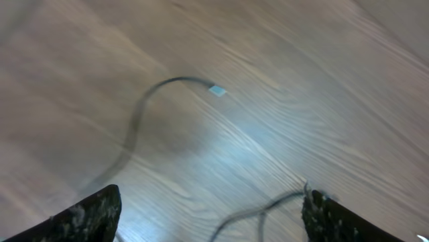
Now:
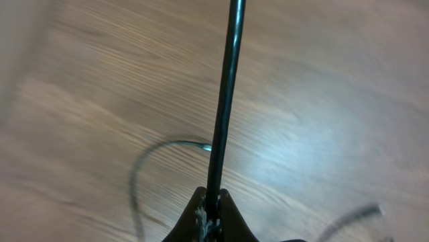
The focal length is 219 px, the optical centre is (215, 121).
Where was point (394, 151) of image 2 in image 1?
[342, 130]
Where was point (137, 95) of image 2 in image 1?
[158, 34]
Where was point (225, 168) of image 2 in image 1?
[218, 112]
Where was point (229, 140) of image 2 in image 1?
[226, 91]
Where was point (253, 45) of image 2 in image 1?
[263, 22]
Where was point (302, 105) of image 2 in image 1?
[288, 79]
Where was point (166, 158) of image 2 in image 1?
[171, 94]
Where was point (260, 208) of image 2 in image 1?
[238, 149]
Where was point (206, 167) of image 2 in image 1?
[203, 108]
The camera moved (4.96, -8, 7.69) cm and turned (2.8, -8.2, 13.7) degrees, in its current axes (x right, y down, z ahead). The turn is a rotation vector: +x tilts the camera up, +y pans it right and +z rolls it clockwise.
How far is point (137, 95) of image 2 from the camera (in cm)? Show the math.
Same point in image 1: (158, 34)
Lens distortion: small
Without the rotation = (158, 34) rotated by (-2.8, 8.2, -13.7) degrees = (174, 60)
Shift in x = 174 - 137 = 37 px
Pixels from centre = 174 - 215 = -41 px
Depth = (focal length * move right - pixels from centre * move ahead) / shift = (219 * 4.96 - (-41) * 7.69) / 37 = (1086.24 - (-315.29)) / 37 = 1401.53 / 37 = 37.9 cm
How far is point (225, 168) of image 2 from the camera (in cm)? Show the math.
Same point in image 1: (218, 112)
Lens distortion: small
Without the rotation = (218, 112) rotated by (-2.8, 8.2, -13.7) degrees = (248, 118)
Shift in y = 118 - 168 = -50 px
Pixels from centre = 118 - 121 = -3 px
Depth = (focal length * move down - pixels from centre * move ahead) / shift = (219 * (-8) - (-3) * 7.69) / (-50) = (-1752 - (-23.07)) / (-50) = -1728.93 / (-50) = 34.6 cm
